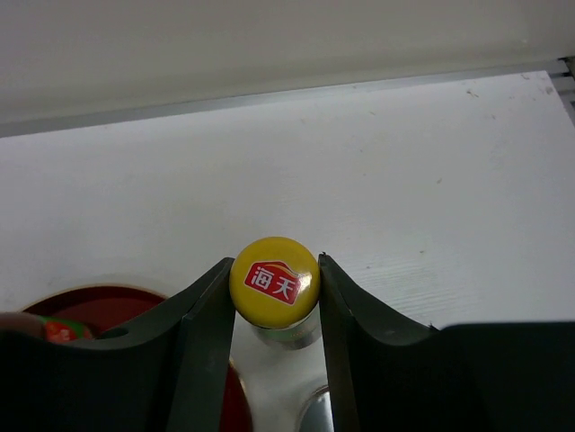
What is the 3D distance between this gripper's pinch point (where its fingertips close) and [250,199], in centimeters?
26.5

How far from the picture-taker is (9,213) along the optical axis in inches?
16.01

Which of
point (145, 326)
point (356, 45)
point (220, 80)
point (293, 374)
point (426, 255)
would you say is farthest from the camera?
point (220, 80)

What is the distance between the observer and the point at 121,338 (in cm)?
6.7

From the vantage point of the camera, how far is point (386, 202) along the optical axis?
1.322 feet

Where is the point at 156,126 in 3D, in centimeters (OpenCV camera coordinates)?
(-16.8, -11.8, 44.7)

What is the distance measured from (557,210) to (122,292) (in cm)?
48.1

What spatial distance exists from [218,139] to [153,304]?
0.684 ft

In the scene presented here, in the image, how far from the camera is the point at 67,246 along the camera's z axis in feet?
1.282

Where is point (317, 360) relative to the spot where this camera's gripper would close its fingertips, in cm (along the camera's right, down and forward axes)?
(3.3, 11.8, 19.4)

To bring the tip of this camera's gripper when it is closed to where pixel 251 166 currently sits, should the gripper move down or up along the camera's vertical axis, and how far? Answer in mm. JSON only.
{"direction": "up", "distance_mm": 83}

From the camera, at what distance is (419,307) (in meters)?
0.360

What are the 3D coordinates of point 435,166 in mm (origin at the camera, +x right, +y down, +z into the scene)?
(174, -63, 419)

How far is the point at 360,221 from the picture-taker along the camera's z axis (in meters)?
0.395

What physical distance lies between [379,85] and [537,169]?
0.713ft

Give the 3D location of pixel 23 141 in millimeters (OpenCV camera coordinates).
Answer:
(-337, -98, 443)

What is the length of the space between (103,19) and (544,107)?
52.4 centimetres

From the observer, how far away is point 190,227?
0.396 meters

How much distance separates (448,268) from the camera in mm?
374

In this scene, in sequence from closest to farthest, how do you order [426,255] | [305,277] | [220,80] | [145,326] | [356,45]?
1. [145,326]
2. [305,277]
3. [426,255]
4. [356,45]
5. [220,80]

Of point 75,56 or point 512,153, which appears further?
point 512,153

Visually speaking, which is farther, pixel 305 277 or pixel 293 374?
pixel 293 374

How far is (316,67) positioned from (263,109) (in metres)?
0.084

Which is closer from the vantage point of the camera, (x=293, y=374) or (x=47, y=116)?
(x=293, y=374)

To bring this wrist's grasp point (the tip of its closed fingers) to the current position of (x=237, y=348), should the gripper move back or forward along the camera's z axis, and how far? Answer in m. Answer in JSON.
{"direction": "forward", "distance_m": 0.199}

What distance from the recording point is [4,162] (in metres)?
0.433

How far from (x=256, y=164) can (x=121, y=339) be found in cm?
36.9
